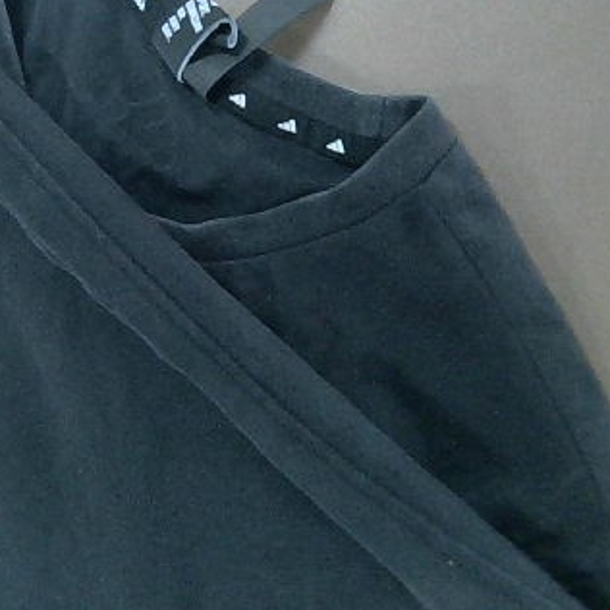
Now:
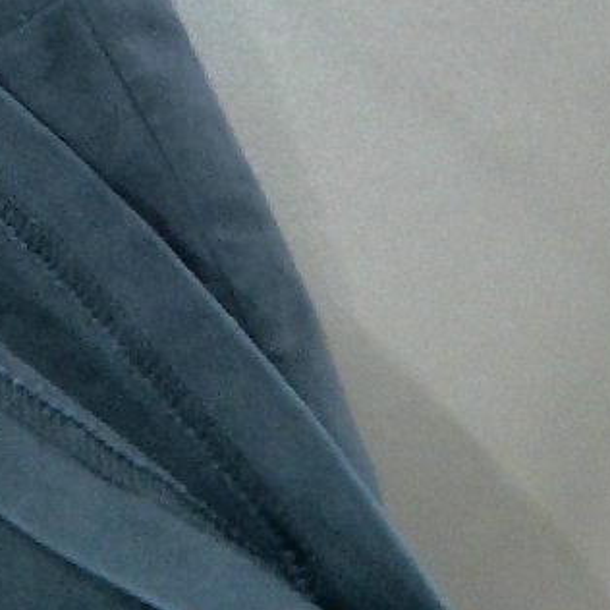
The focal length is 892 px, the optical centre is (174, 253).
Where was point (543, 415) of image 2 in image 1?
out of view
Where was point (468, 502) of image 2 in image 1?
out of view
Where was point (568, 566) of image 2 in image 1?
out of view
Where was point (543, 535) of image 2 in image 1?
out of view
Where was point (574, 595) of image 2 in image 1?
out of view
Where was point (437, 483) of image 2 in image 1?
out of view
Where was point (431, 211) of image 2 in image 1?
out of view
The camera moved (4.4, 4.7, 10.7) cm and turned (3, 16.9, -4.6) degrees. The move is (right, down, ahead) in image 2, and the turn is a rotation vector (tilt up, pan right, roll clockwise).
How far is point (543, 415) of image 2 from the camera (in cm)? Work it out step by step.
Match in image 1: out of view, so can't triangulate
Depth by eye ≈ 17.1 cm
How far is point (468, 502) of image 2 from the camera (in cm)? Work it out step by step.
Match in image 1: out of view, so can't triangulate
Depth by eye ≈ 17.1 cm
